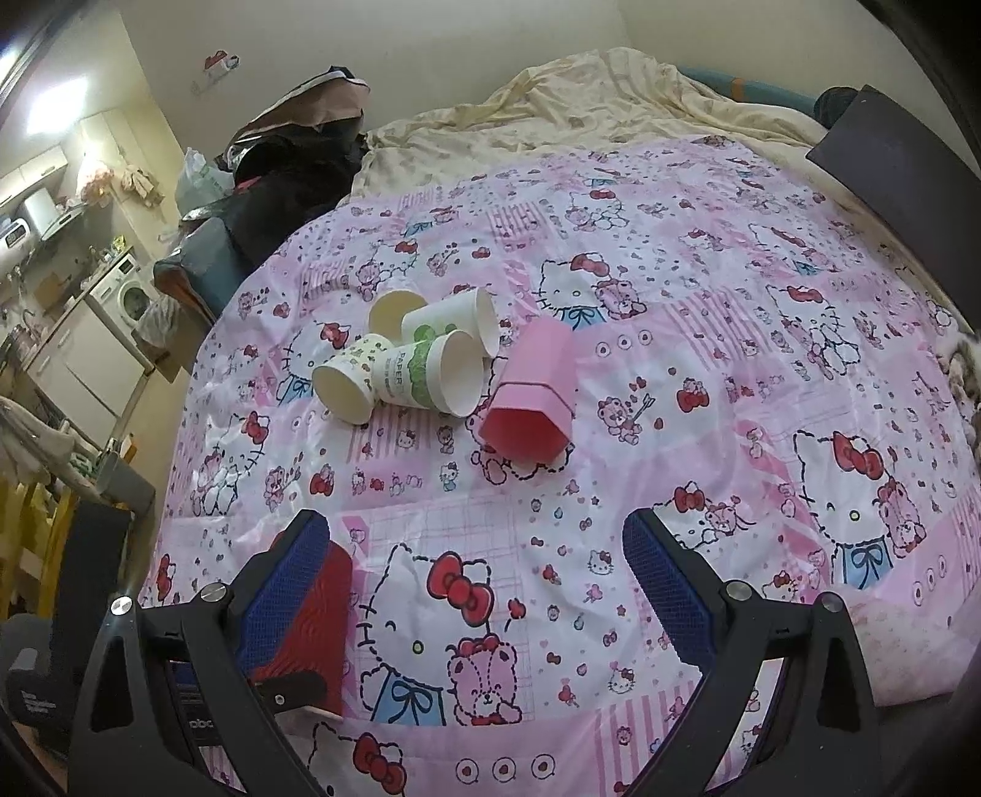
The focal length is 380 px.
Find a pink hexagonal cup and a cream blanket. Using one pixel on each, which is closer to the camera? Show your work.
Pink hexagonal cup: pixel (533, 392), depth: about 25.8 cm
Cream blanket: pixel (583, 99), depth: about 94.9 cm
Comparison: 25.8 < 94.9
Closer: pink hexagonal cup
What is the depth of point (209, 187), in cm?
81.7
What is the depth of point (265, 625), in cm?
6.8
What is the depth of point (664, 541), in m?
0.09
